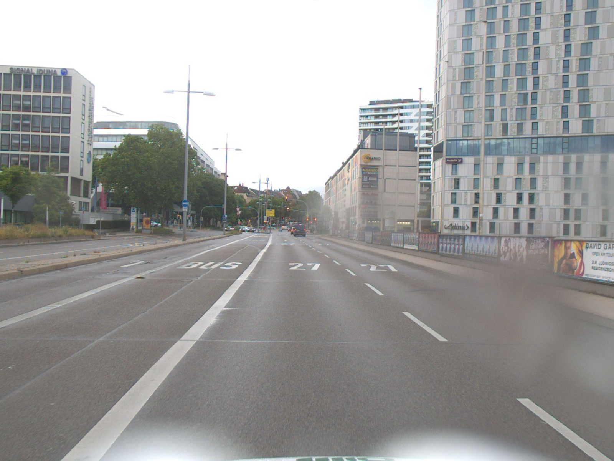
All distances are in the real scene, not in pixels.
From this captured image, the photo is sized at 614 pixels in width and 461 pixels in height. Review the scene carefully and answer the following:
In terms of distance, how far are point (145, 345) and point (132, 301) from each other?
4.91m

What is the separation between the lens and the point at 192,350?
25.2 feet

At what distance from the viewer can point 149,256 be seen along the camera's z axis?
2955 centimetres

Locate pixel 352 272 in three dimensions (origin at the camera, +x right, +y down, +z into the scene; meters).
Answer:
(1.55, 1.37, 20.98)

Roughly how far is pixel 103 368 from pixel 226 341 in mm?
2010

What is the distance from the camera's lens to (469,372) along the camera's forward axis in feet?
21.9

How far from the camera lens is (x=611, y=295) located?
13.5 metres

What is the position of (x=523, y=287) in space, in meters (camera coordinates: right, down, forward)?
(5.23, 1.32, 14.93)

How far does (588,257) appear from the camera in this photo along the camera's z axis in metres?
14.6

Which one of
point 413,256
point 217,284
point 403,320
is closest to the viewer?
point 403,320

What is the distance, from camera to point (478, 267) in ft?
74.3

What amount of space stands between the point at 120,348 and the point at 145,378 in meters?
1.73

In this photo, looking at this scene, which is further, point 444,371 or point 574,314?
point 574,314

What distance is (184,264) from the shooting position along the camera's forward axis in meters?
24.5

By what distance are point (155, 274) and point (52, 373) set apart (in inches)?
512

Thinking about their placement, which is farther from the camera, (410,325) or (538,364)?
(410,325)

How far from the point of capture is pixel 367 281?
57.8ft

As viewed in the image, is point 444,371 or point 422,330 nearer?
point 444,371

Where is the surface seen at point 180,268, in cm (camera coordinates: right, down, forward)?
(-454, 130, 2227)

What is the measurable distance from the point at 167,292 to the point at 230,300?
2259 millimetres

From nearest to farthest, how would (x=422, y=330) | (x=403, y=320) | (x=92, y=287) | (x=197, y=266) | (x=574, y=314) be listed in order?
(x=422, y=330) → (x=403, y=320) → (x=574, y=314) → (x=92, y=287) → (x=197, y=266)

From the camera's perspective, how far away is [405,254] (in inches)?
1308

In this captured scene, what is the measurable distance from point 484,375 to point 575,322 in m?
4.55
